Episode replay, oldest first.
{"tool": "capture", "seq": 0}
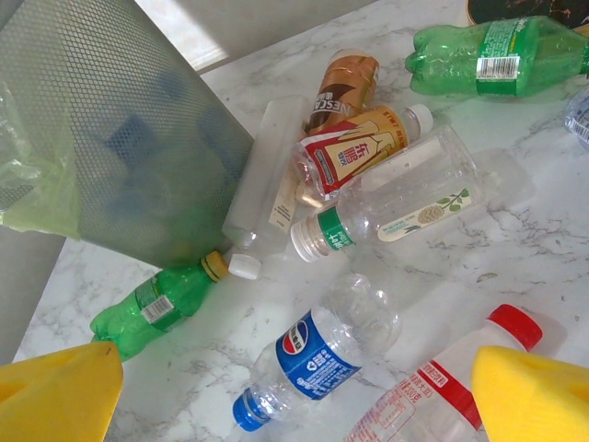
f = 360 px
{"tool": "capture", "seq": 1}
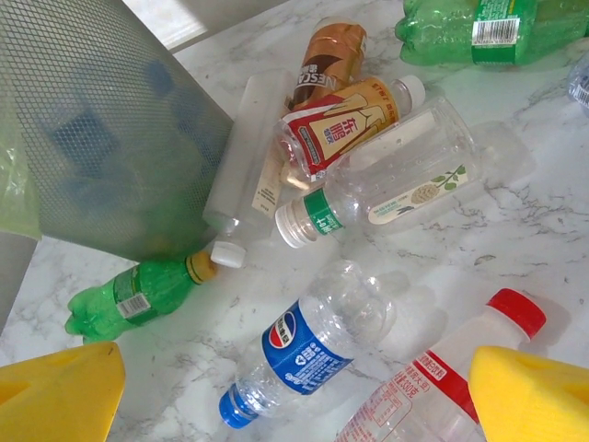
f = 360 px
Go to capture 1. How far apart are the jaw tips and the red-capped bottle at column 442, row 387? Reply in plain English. From the end effector fingertips to the red-capped bottle at column 442, row 387 it is 147mm.
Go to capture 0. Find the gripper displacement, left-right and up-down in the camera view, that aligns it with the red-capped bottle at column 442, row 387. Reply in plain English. The gripper is lined up with the red-capped bottle at column 442, row 387 once it moves 89mm right and 110mm down.
